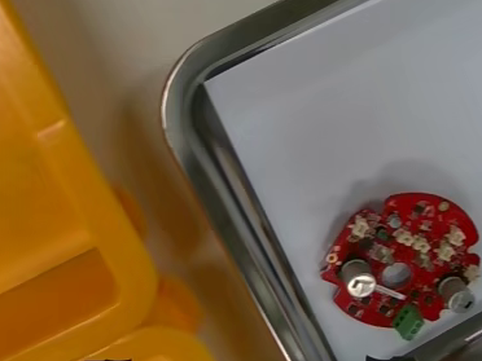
Estimate how far from the lens the yellow bin located at (31,215) is.
Answer:
26.4cm
How wide is the round red circuit board located at (430,241), so I know how far to open the claw?
Answer:
9.0cm
Find the depth of the metal tray located at (480,352).
Answer:
31.1cm
